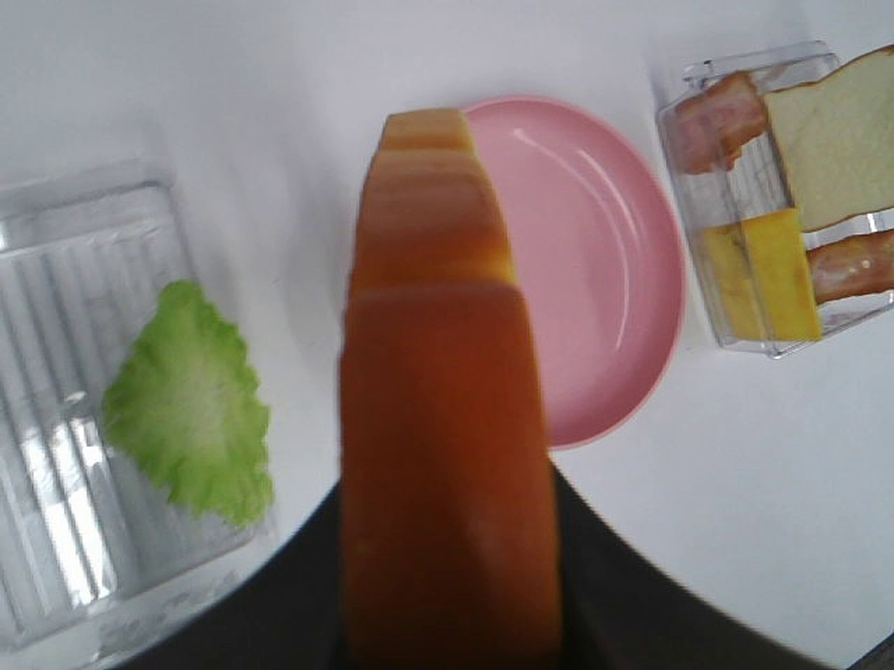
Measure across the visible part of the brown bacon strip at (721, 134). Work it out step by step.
Physical span: about 4.6 cm
Opposite edges: (699, 96), (736, 159)
Apparent span = sqrt((736 - 699)^2 + (159 - 96)^2) = 73 px
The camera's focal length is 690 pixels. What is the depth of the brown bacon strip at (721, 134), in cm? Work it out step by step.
Depth = focal length * physical span / apparent span = 690 * 4.6 / 73 = 43.5 cm
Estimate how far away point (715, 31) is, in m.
0.51
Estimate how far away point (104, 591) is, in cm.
32.8
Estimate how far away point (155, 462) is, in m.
0.34
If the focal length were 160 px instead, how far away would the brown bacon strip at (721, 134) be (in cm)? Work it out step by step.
Depth = focal length * physical span / apparent span = 160 * 4.6 / 73 = 10.1 cm
